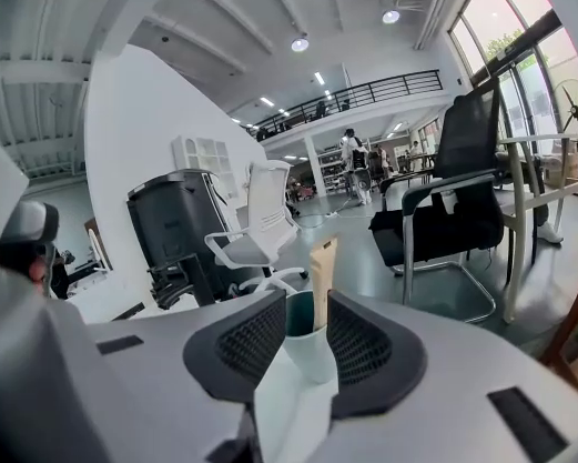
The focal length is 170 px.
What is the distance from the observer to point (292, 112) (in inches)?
210.81

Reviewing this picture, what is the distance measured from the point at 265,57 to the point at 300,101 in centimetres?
202.2

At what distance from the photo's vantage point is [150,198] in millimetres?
972

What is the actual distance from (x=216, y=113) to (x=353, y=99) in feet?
14.170

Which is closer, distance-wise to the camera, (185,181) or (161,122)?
(185,181)

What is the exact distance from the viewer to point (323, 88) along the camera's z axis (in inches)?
176.74

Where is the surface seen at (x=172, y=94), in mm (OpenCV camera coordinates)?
(-1952, -2111, 1904)

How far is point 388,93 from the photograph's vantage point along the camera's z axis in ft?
11.626

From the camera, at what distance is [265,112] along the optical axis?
18.298ft

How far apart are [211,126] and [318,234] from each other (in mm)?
2793

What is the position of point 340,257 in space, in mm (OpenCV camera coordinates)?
(477, 247, 1538)

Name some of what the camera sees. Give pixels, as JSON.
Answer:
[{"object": "tall windows", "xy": [499, 38]}, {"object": "cup", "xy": [306, 344]}]

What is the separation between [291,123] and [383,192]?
6.049 m

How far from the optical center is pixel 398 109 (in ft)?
11.854

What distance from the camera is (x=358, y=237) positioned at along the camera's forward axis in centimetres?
180.8

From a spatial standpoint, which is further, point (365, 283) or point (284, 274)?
point (284, 274)

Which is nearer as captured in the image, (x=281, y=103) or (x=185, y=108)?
(x=185, y=108)

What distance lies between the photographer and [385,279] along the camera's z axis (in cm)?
100.3
